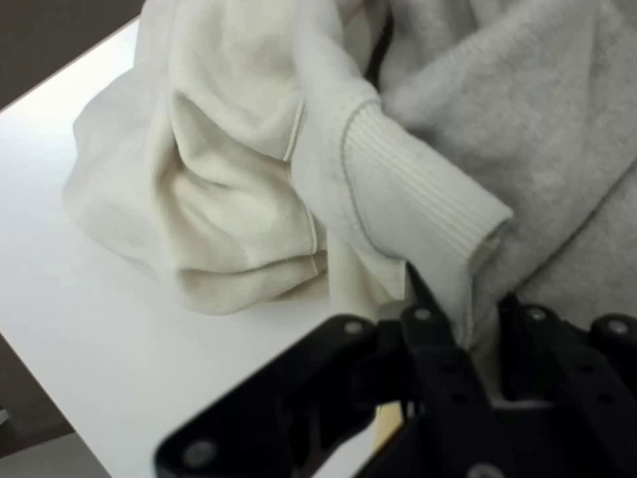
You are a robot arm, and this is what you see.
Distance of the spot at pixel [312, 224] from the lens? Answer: The spot at pixel [312, 224] sits about 32.6 cm away.
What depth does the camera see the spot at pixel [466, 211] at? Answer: The depth is 13.3 cm.
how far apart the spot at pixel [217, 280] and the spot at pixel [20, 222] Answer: 34.0 cm or so.
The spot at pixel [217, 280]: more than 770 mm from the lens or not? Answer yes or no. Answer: no
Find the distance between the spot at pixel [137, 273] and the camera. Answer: Approximately 55.5 cm.
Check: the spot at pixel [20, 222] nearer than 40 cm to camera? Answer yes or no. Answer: no
